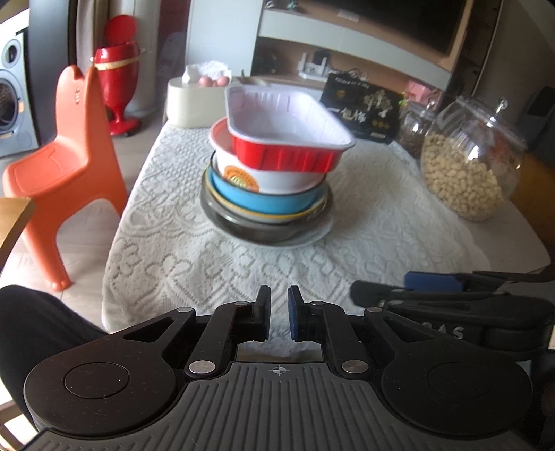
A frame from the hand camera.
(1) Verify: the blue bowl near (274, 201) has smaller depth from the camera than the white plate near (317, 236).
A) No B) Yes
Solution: B
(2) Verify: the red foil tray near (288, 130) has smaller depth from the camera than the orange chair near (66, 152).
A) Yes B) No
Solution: A
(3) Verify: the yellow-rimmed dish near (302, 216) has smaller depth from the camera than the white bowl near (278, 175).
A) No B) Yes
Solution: A
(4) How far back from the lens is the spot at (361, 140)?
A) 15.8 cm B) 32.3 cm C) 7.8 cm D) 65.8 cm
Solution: D
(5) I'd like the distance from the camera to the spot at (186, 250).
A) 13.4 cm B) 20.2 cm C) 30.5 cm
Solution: C
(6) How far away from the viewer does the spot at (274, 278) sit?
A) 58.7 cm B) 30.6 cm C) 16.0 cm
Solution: B
